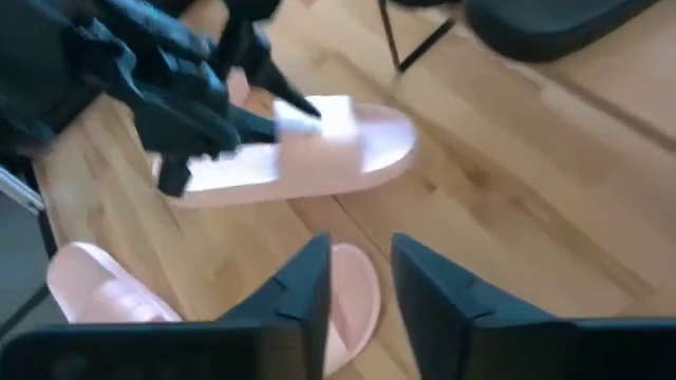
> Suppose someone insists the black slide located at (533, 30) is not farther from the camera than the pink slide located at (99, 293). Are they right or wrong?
right
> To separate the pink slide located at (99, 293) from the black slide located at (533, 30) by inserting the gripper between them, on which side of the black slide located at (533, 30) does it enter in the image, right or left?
left
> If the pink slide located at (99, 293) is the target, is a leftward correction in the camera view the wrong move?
no
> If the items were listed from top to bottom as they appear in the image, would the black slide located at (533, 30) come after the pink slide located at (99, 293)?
no
